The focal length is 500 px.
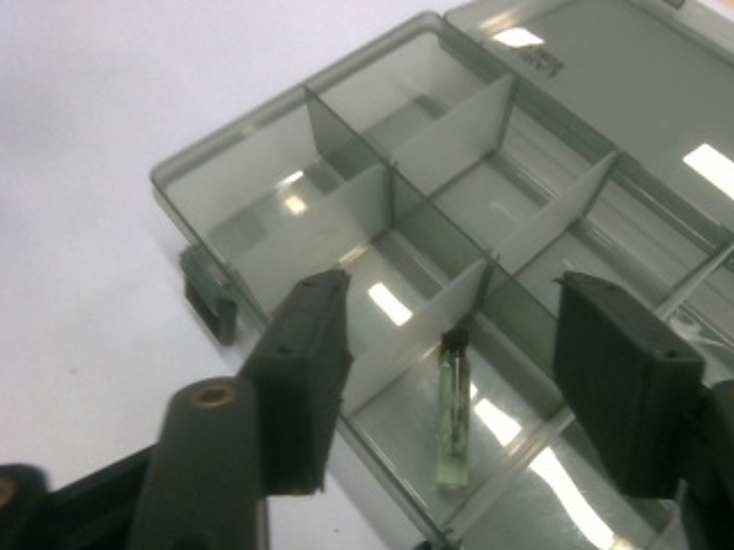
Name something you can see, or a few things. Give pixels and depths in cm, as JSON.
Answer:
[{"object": "small vial", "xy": [450, 406], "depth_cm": 16.9}]

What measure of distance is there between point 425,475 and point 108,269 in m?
0.144

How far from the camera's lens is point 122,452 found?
172mm

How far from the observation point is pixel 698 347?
17.4 centimetres

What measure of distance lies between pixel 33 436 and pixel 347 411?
106 mm

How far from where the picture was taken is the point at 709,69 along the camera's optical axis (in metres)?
0.229

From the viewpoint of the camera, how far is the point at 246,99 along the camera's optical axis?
0.240m

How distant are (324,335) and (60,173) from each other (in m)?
0.197

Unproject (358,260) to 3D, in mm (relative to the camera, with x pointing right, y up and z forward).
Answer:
(-3, 6, 197)

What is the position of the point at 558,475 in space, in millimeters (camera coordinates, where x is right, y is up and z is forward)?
(63, -66, 158)

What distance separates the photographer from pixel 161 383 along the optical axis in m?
0.181

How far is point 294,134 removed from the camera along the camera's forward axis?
199 mm

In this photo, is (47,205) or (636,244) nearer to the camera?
(636,244)

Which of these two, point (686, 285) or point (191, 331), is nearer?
point (686, 285)

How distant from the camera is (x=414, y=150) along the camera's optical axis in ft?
0.571

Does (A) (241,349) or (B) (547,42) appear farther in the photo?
(B) (547,42)

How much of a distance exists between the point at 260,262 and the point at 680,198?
0.136m

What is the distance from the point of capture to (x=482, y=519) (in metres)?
0.155
